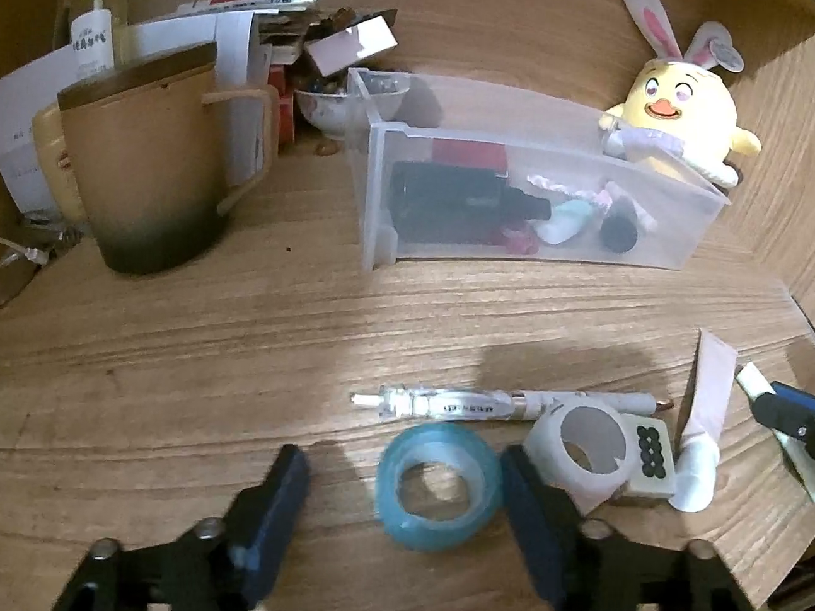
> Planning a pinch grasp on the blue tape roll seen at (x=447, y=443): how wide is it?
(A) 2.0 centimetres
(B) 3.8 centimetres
(B) 3.8 centimetres
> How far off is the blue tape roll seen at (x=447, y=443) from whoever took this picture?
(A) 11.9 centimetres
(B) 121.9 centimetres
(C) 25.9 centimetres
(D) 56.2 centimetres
(A) 11.9 centimetres
